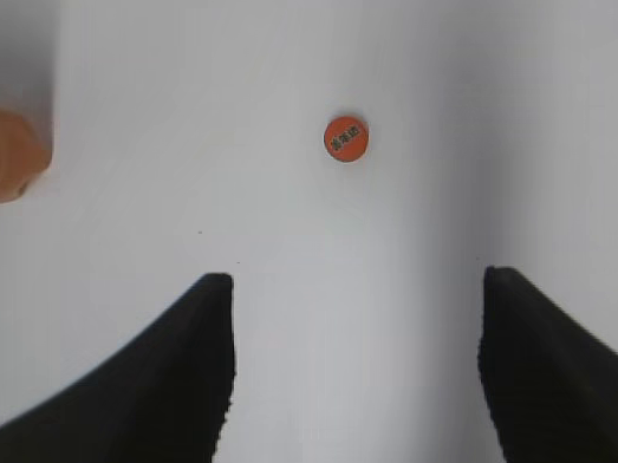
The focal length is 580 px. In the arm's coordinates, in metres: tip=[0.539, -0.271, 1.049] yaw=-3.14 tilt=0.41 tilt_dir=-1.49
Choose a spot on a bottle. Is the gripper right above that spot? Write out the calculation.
Bottle: pixel (17, 157)
Going straight down, the gripper lands at: (365, 226)
Error right in the picture ≈ -0.214 m
Error up in the picture ≈ 0.046 m
Picture right, in the arm's axes = (cos(yaw), sin(yaw)) = (cos(-3.14), sin(-3.14)) = (-1.000, -0.002)
Picture up, in the arm's axes = (-sin(yaw), cos(yaw)) = (0.002, -1.000)
Move = error right * picture right + error up * picture up = -0.214 * (-1.000, -0.002) + 0.046 * (0.002, -1.000) = (0.214, -0.046) m
Target = tip + move = (0.539, -0.271) + (0.214, -0.046) = (0.753, -0.317) m
Distance to move = sqrt(0.214^2 + (-0.046)^2) = 0.219 m
Lined up (within 0.02 m)? 0.219 >= 0.02, so no
